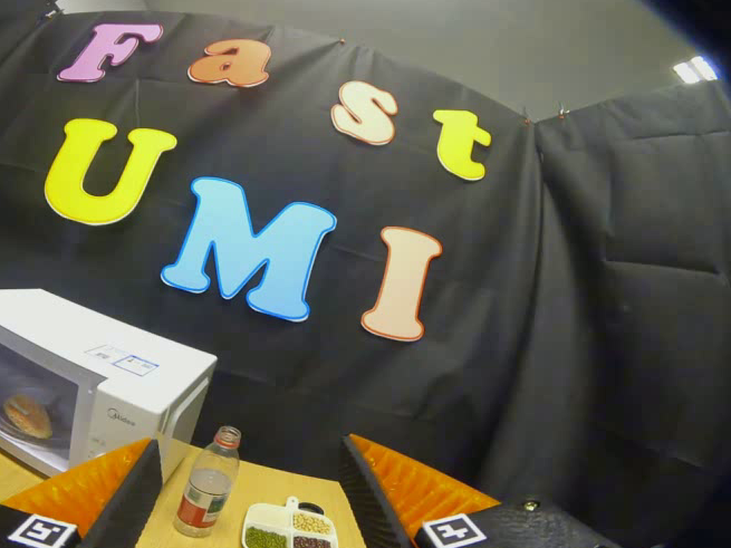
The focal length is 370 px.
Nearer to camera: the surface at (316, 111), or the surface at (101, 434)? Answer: surface at (101, 434)
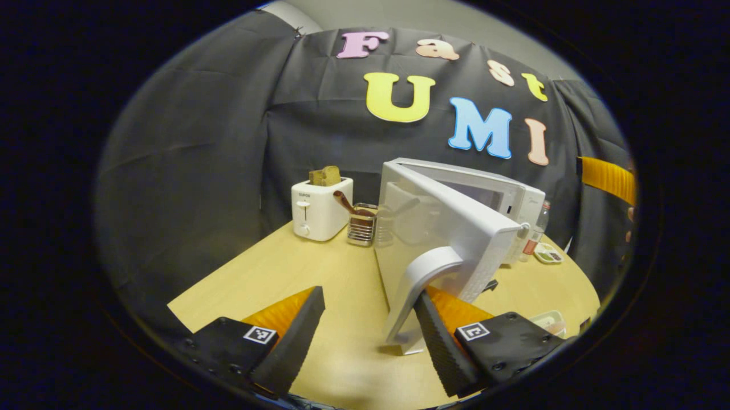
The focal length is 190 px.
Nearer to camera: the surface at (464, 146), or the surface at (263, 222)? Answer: surface at (464, 146)
